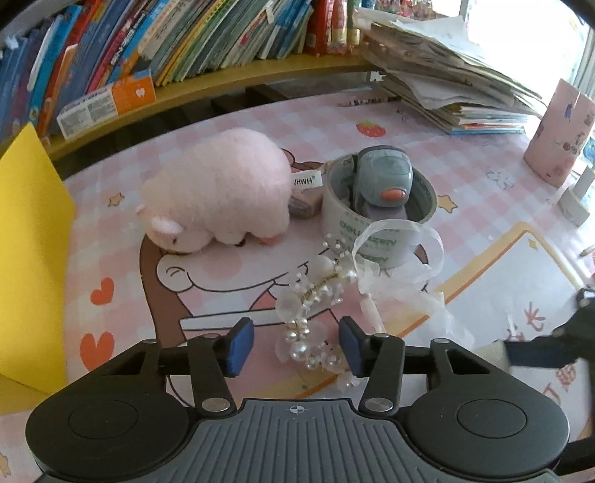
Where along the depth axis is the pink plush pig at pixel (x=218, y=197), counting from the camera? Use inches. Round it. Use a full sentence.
The estimated depth of the pink plush pig at pixel (x=218, y=197) from the camera is 6in.
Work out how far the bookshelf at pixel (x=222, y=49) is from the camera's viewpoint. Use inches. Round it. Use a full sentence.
Along the camera's viewing axis, the bookshelf at pixel (x=222, y=49) is 13in out.
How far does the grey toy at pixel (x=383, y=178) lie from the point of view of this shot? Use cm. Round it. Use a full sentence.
The range from the camera to the grey toy at pixel (x=383, y=178) is 17cm.
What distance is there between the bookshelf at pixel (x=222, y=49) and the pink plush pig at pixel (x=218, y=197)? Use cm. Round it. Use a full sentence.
The Euclidean distance from the bookshelf at pixel (x=222, y=49) to the pink plush pig at pixel (x=218, y=197) measures 33cm.
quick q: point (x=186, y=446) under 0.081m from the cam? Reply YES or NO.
YES
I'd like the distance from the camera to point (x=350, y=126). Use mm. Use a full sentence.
The distance between the lens and point (x=350, y=126) is 314mm.
